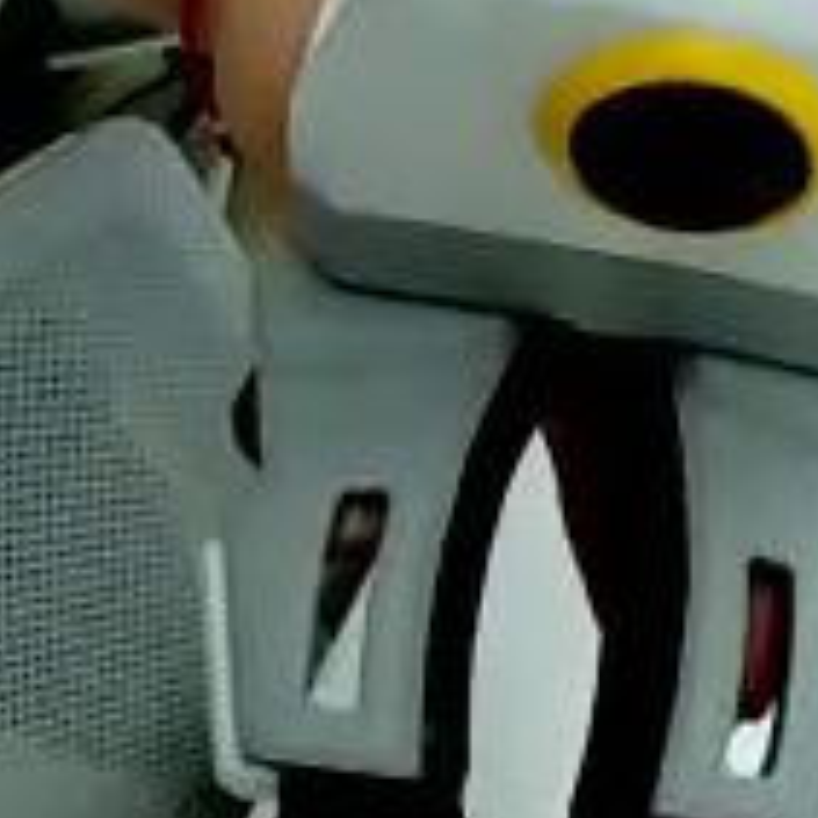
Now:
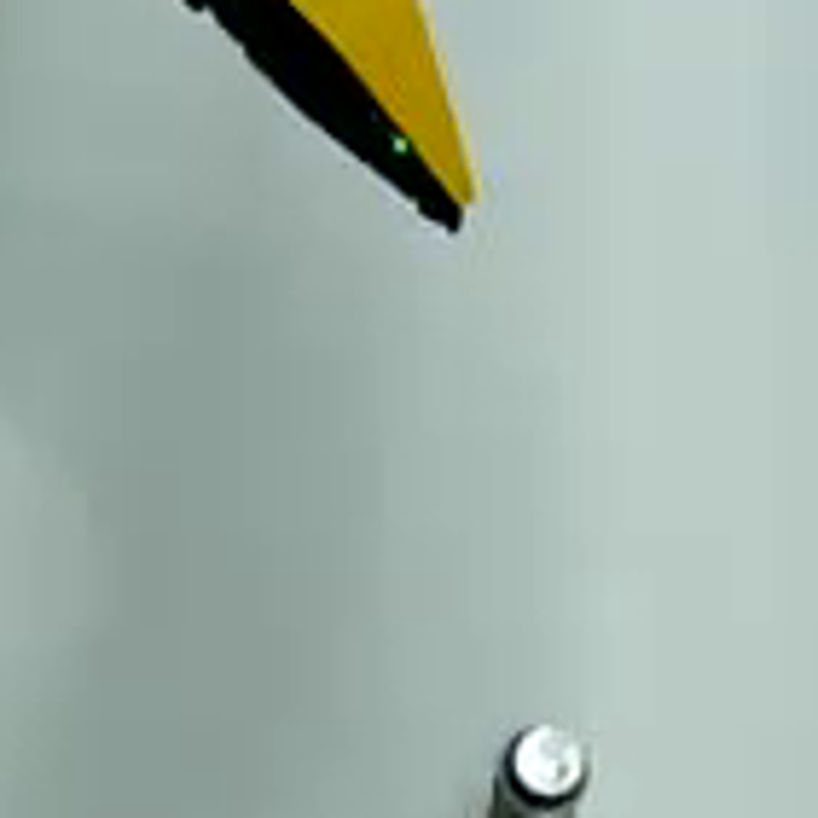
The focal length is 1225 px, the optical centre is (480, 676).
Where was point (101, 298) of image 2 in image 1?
hidden
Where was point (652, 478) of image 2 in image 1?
out of view
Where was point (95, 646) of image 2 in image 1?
out of view
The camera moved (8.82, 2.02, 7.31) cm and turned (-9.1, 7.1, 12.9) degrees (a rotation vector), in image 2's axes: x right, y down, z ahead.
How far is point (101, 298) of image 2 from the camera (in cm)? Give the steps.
Same point in image 1: hidden, so can't triangulate
Depth ≈ 29.3 cm
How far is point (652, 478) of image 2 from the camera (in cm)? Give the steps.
Same point in image 1: out of view, so can't triangulate
Depth ≈ 28.0 cm
